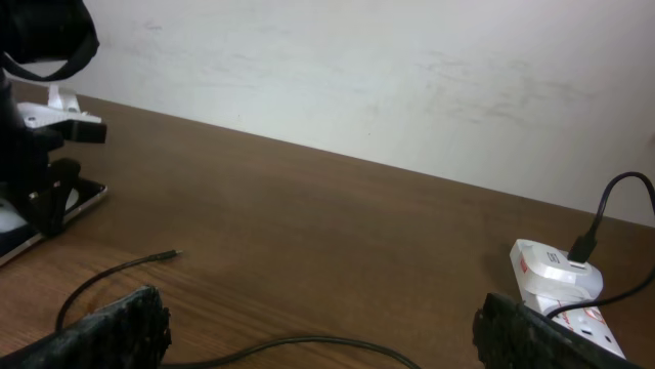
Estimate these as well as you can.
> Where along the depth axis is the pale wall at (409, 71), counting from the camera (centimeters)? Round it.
55
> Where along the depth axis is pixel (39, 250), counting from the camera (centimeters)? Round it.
33
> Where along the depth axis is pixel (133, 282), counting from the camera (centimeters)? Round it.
31
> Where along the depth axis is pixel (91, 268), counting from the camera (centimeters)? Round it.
32
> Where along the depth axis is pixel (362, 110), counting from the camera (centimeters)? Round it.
60
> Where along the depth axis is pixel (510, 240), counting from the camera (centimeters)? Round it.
46
